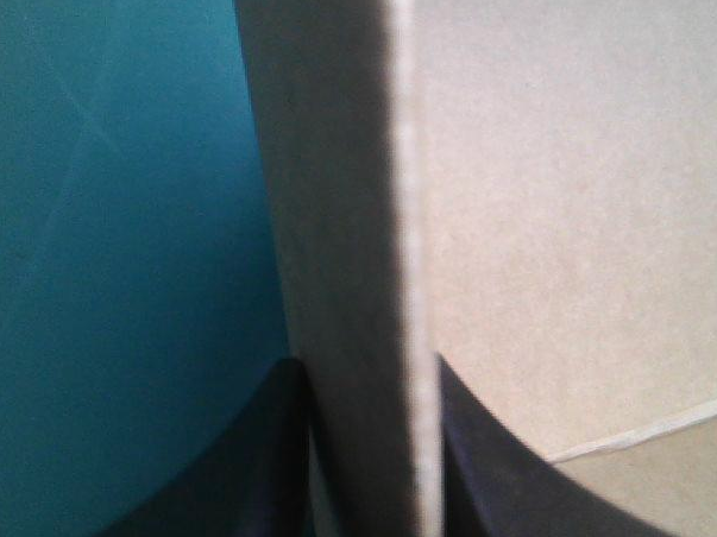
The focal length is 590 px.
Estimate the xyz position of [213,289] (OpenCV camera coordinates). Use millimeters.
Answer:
(-65, 9, 264)

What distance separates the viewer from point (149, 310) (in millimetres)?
262

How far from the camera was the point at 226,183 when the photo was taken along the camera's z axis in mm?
261

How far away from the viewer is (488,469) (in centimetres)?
7.7

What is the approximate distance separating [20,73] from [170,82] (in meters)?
0.062

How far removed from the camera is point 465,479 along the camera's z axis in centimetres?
7.5

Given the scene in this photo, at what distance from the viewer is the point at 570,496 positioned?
70 millimetres

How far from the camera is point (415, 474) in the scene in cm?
7.9

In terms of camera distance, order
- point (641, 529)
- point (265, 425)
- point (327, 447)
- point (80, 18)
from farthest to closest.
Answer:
point (80, 18), point (327, 447), point (265, 425), point (641, 529)

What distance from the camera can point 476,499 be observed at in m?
0.070

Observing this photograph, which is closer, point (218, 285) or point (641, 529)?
point (641, 529)

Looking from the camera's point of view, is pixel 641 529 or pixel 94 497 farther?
pixel 94 497

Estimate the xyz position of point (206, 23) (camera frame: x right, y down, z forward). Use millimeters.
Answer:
(-67, -108, 254)

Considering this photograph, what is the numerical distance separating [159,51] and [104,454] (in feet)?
0.587

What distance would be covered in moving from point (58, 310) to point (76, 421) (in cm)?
4.9

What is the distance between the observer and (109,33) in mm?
251

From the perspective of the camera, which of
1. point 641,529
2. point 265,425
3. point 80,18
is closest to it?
point 641,529

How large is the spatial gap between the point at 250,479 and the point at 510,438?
0.036 metres

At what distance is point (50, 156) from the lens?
0.253 metres

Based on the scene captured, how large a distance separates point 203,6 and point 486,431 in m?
0.233

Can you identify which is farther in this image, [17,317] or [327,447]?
[17,317]

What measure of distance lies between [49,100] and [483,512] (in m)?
0.256

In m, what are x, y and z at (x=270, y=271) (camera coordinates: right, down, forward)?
(-0.040, 0.001, 0.266)
